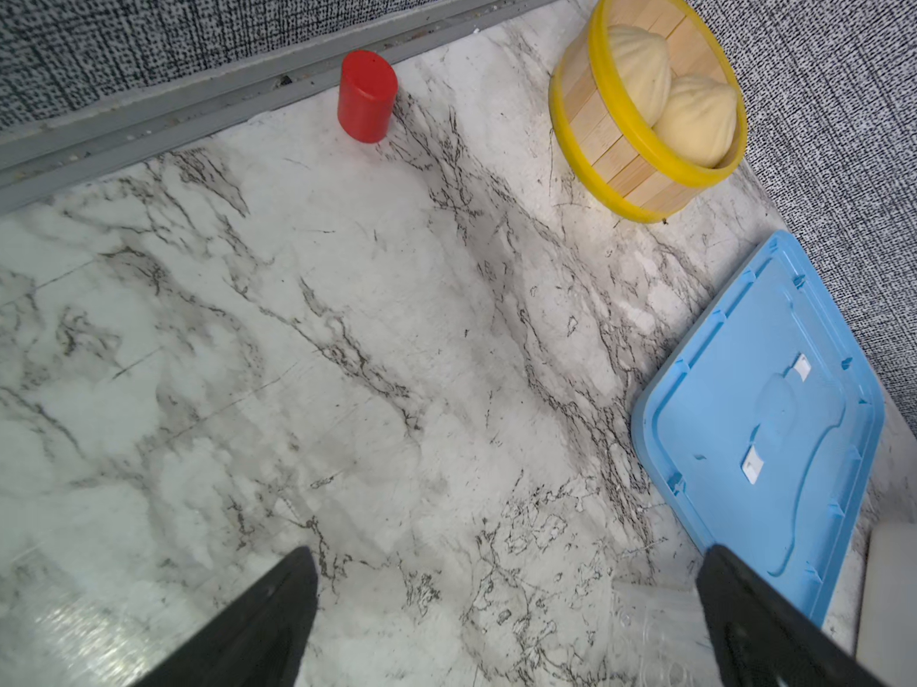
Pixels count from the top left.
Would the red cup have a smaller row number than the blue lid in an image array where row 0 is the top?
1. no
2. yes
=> 2.
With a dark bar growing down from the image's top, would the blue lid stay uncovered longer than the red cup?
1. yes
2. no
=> 1.
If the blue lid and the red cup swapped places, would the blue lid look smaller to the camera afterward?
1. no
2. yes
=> 1.
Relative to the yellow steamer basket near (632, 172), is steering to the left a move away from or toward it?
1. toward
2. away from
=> 2.
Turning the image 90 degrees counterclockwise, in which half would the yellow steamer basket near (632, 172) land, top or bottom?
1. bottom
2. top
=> 2.
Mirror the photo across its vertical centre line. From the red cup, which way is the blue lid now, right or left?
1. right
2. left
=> 2.
